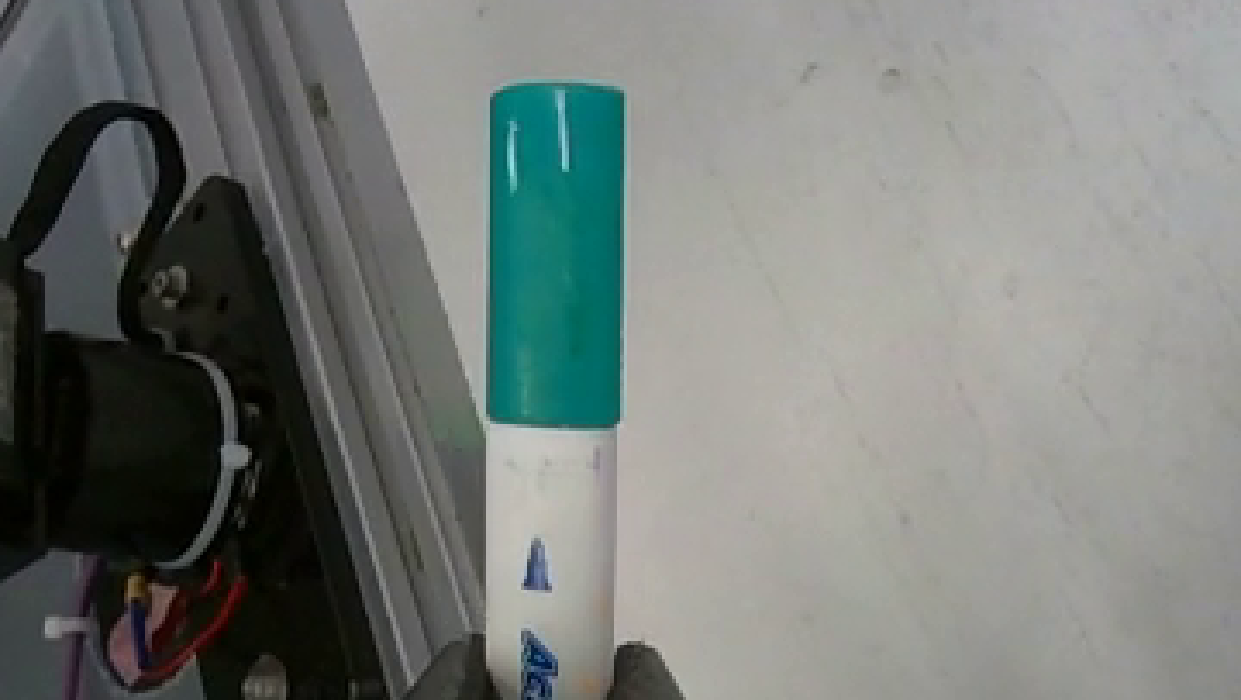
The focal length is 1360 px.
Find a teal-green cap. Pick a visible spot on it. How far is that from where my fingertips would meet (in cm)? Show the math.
Where the fingertips would meet: at (557, 677), depth: about 14.9 cm
Teal-green cap: at (556, 129), depth: about 11.7 cm
Forward = object depth - fingertip depth = 11.7 - 14.9 = -3.2 cm
Right of the fingertips: about 0.1 cm
Down from the fingertips: about -5.1 cm
Straight-line distance = sqrt(forward^2 + right^2 + down^2) = sqrt((-3.2)^2 + 0.1^2 + (-5.1)^2) = 6.0 cm
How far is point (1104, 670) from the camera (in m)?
0.23
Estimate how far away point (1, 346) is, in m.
0.33
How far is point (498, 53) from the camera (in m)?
0.36
